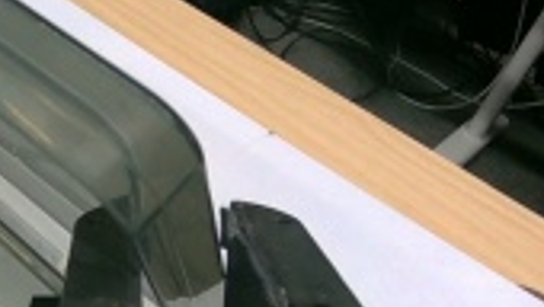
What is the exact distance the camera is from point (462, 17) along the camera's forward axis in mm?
1979

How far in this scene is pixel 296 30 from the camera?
1888 millimetres

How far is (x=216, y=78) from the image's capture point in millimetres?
420

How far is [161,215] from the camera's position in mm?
87

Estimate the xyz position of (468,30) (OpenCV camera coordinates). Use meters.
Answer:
(0.497, -0.317, 2.012)

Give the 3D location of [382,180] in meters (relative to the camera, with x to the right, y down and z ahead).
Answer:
(0.056, 0.015, 0.393)

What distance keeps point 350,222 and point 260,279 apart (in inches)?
9.45

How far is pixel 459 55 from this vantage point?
80.63 inches

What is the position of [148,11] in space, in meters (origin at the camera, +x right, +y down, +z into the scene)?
(-0.081, -0.093, 0.458)

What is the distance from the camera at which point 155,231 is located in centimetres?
8.7

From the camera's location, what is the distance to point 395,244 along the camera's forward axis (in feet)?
1.04

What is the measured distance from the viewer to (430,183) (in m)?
0.40

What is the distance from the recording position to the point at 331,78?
5.779 feet
